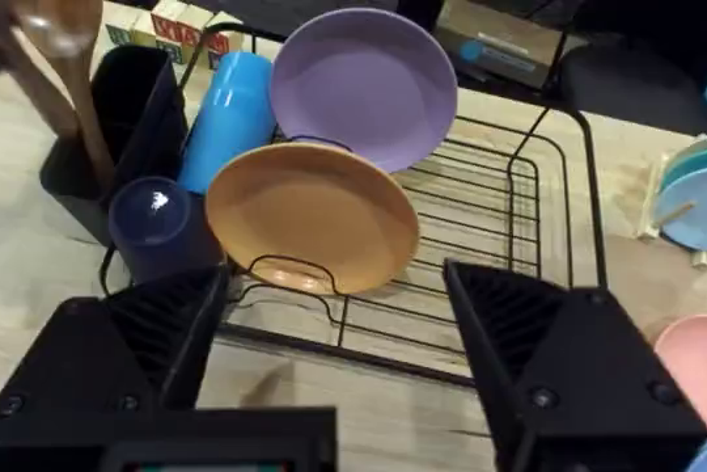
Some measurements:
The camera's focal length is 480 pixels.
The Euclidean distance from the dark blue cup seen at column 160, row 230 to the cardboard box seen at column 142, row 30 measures 0.352 metres.
